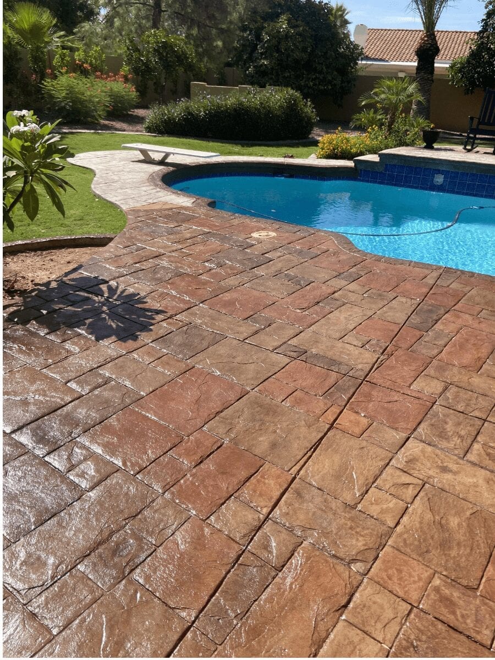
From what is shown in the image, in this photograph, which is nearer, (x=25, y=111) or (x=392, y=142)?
(x=25, y=111)

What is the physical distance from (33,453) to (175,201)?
5.75 m

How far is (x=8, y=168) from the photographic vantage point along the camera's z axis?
397cm

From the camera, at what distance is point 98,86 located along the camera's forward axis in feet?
51.2

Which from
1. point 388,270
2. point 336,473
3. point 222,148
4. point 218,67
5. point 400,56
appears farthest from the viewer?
point 400,56

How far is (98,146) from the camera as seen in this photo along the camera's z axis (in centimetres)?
1213

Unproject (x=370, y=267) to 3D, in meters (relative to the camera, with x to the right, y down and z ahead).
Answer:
(1.38, -0.70, 5.60)

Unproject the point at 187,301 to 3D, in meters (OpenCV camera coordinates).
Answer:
(-0.55, -0.26, 4.56)

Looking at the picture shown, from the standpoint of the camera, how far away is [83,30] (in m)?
24.1

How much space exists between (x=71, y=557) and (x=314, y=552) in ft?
3.53

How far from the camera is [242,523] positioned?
7.87ft

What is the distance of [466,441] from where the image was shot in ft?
9.82

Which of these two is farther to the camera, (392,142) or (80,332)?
(392,142)

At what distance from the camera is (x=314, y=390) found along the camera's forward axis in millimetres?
3404

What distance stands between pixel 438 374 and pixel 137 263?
10.7 ft

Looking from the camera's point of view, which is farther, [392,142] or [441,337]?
[392,142]

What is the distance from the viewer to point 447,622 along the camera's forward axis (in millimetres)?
2004

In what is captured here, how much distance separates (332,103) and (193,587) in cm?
2136

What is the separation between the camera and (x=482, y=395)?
3410mm

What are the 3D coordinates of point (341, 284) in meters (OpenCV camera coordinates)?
(0.96, -0.47, 5.11)

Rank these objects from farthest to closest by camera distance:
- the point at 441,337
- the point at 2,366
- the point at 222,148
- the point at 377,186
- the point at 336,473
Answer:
the point at 222,148, the point at 377,186, the point at 441,337, the point at 2,366, the point at 336,473

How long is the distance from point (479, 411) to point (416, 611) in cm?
158

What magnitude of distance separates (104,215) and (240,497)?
5446 mm
